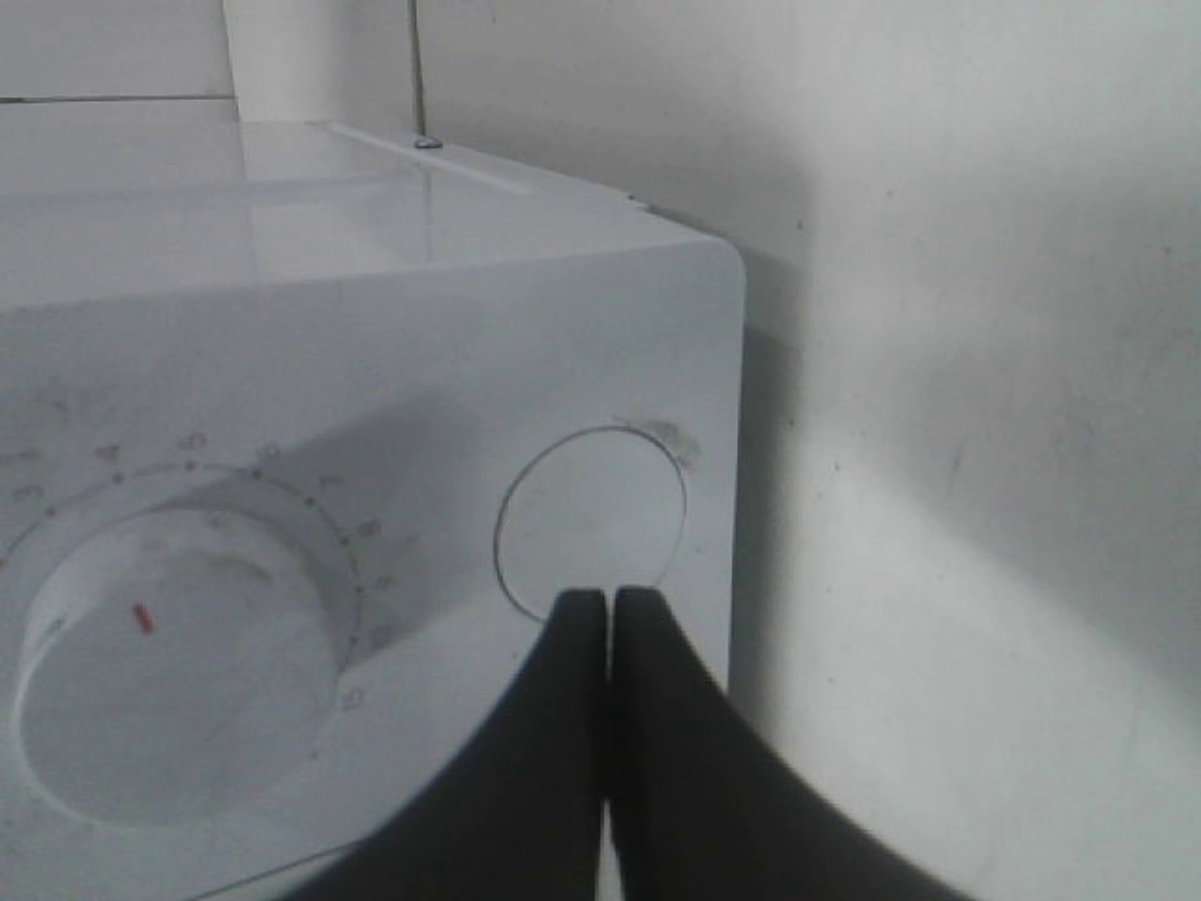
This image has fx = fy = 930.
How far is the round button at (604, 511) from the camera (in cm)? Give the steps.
Physical size ≈ 3.4 cm
Edges: (496, 544), (683, 489)
Size in the image = √((683 - 496)² + (544 - 489)²) = 195 px
Depth = focal length × physical size / size in the image = 930 × 3.4 / 195 = 16.2 cm
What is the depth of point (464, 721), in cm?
15.9
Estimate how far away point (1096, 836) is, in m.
0.13
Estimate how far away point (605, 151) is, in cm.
24.1
